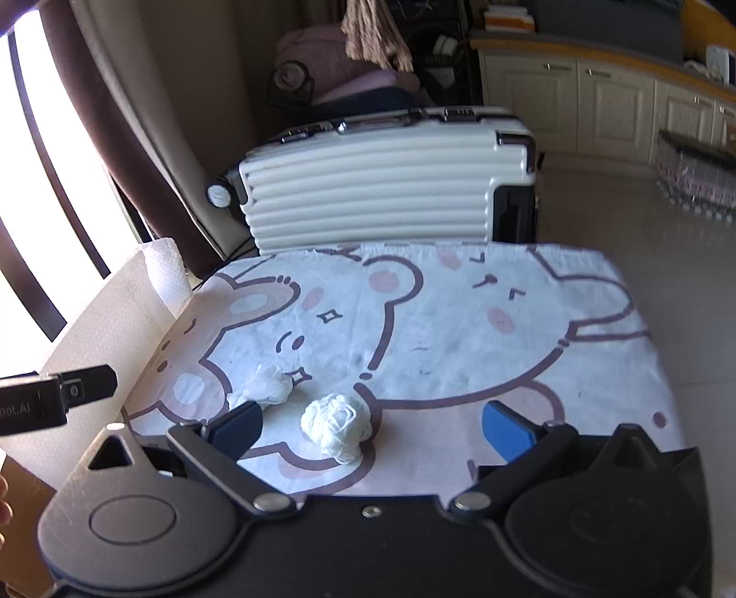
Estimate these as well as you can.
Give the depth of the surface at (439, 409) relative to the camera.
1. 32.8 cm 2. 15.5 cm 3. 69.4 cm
1.
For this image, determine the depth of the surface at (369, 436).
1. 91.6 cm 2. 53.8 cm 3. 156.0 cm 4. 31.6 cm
4.
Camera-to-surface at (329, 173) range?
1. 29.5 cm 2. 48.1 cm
2.
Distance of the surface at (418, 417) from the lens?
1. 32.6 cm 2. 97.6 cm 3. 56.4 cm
1.
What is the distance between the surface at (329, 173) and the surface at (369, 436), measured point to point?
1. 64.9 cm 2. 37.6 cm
2.
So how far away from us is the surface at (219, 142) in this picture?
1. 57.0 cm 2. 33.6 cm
1.
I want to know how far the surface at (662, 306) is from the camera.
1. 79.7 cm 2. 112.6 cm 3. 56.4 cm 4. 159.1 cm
3.
